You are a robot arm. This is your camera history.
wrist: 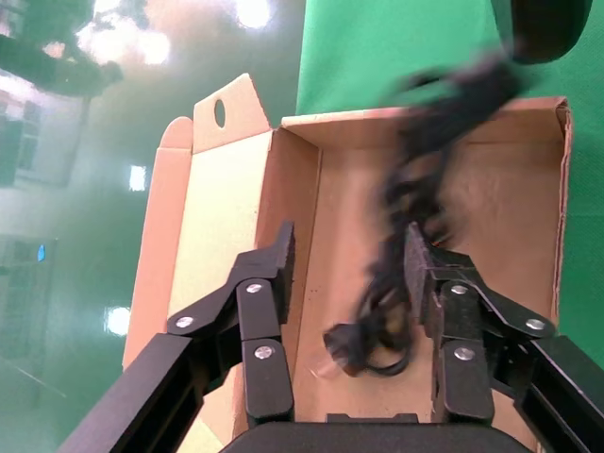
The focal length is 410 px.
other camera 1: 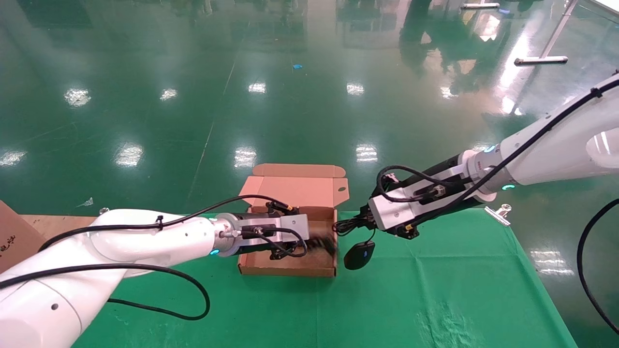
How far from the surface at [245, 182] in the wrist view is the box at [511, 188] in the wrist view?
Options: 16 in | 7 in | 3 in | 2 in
7 in
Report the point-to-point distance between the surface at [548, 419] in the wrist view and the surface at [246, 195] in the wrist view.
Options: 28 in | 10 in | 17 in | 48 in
10 in
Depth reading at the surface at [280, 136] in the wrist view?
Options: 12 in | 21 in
12 in
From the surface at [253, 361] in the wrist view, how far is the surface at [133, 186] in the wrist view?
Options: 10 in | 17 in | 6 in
17 in
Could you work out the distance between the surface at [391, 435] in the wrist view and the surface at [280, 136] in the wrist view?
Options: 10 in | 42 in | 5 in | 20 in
10 in
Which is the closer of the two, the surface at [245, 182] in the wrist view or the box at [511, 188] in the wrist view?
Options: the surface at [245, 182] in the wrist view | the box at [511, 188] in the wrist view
the box at [511, 188] in the wrist view
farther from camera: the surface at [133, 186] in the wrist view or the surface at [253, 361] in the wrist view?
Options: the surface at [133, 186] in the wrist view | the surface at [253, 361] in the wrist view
the surface at [133, 186] in the wrist view
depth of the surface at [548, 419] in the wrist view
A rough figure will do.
4 in
